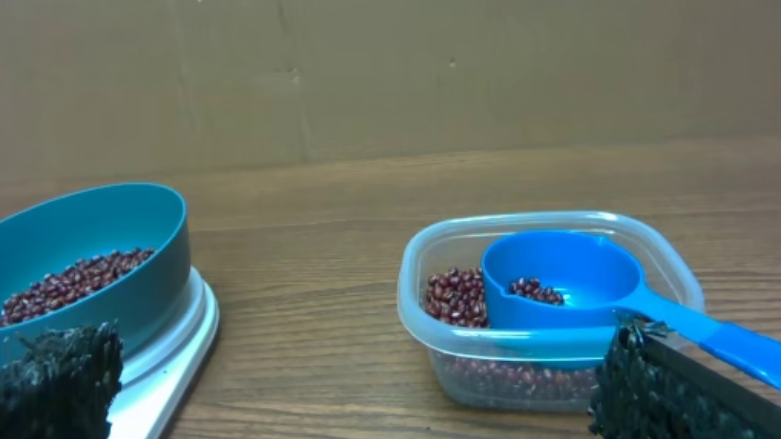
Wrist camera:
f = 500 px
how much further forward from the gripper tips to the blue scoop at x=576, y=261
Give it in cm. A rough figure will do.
Around 20 cm forward.
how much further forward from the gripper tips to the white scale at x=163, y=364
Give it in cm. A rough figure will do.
Around 17 cm forward.
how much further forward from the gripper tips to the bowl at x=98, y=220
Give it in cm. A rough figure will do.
Around 27 cm forward.
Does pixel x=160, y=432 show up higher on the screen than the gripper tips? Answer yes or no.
No.
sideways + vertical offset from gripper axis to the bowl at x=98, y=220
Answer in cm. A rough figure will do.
To center the bowl at x=98, y=220 on the tool axis, the gripper moves 22 cm to the left and 13 cm down.
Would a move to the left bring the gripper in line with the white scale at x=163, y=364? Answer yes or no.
Yes
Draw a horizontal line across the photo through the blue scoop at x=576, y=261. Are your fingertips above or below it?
In the photo, the fingertips are below the blue scoop at x=576, y=261.
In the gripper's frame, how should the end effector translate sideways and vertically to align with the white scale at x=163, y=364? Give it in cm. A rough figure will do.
You'd move 13 cm to the left and 18 cm down.
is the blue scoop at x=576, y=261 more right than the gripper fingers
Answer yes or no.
Yes
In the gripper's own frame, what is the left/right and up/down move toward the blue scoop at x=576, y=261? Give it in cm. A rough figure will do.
To line the gripper up with the blue scoop at x=576, y=261 in its own frame, it should move 13 cm to the right and 12 cm down.
